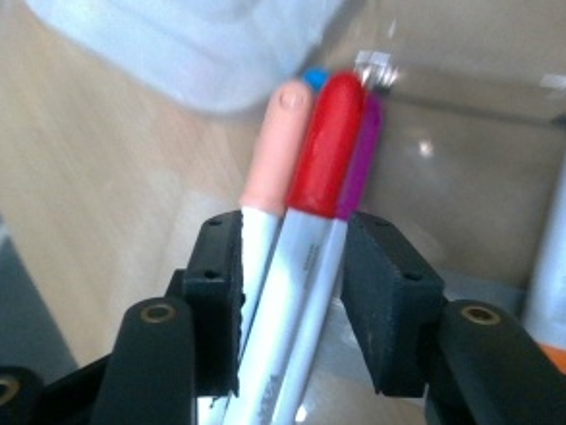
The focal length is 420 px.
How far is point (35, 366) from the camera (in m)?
0.209
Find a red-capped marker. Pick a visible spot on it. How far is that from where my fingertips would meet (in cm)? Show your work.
Where the fingertips would meet: at (285, 253), depth ≈ 11.2 cm
Red-capped marker: at (329, 147), depth ≈ 13.9 cm
Ahead = object depth - fingertip depth = 13.9 - 11.2 = 2.7 cm
Right of the fingertips ≈ 1.7 cm
Down from the fingertips ≈ -3.4 cm
Distance = √(ahead² + right² + down²) = √(2.7² + 1.7² + (-3.4)²) = 4.7 cm
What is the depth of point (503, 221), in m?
0.152
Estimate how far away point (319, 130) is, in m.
0.141
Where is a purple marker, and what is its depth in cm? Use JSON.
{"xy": [290, 395], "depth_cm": 15.3}
